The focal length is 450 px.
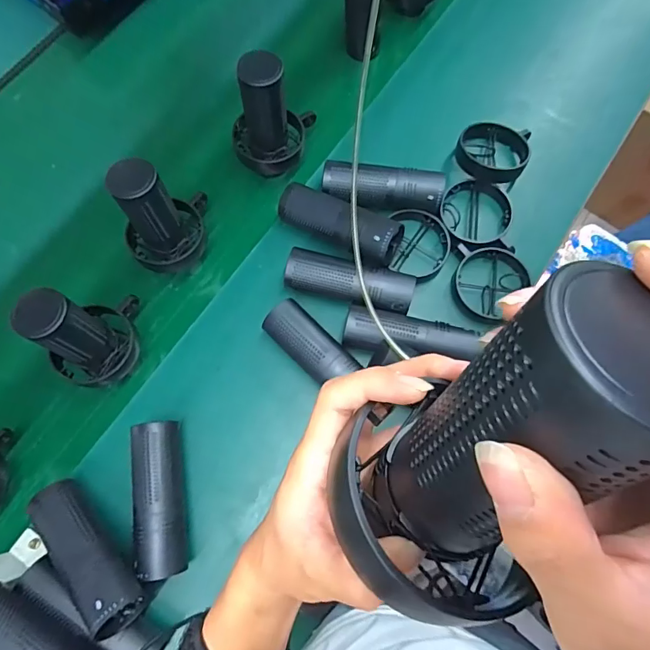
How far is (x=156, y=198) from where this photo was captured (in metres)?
0.506

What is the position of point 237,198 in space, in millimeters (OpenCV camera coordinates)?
(-131, -189, 676)

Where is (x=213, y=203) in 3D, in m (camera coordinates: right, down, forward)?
(-0.165, -0.181, 0.672)

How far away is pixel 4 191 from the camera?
805 millimetres

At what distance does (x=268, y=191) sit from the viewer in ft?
2.231

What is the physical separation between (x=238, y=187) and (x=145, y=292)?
20.5 cm

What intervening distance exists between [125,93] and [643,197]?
137.0cm

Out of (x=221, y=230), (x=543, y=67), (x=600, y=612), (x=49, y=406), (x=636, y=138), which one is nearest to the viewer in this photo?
(x=600, y=612)

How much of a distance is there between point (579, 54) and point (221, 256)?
684mm

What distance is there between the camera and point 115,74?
82.4 cm

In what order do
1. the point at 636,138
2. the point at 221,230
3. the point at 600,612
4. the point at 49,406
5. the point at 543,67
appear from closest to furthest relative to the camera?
the point at 600,612 → the point at 49,406 → the point at 221,230 → the point at 543,67 → the point at 636,138

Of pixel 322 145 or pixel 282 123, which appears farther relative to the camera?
pixel 322 145

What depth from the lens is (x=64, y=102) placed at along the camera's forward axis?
31.51 inches

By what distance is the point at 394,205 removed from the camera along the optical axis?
0.615 metres

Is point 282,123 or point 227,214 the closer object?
point 282,123

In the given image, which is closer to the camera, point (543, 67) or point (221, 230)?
point (221, 230)

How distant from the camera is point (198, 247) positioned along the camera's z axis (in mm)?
605

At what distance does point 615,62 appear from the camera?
2.416 feet

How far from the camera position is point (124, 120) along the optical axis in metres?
0.857

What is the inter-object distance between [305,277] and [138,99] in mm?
566

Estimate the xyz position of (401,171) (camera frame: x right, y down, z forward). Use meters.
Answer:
(0.102, -0.204, 0.602)

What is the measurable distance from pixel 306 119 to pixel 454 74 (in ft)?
0.952

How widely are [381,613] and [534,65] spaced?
84.8cm
